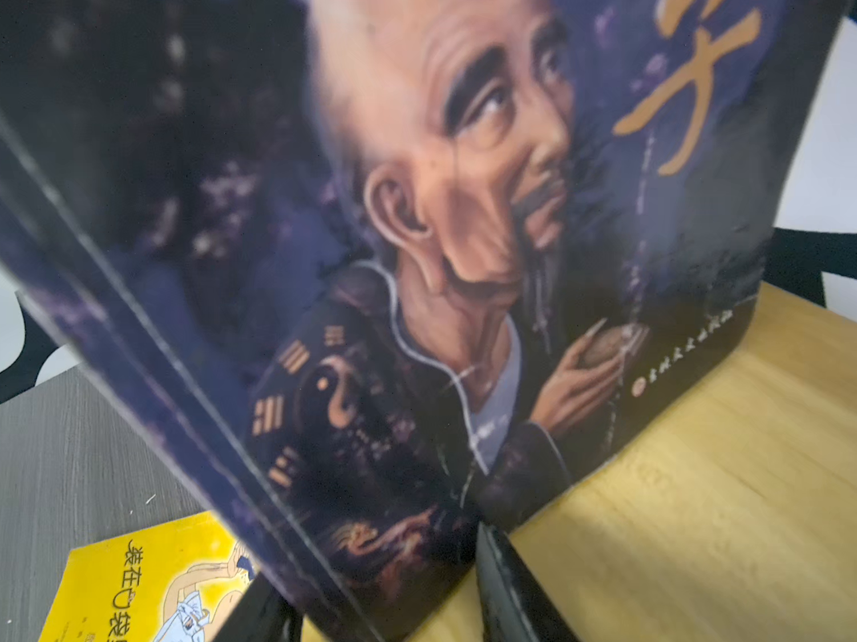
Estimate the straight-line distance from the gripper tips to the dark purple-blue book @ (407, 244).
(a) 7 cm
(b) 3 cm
a
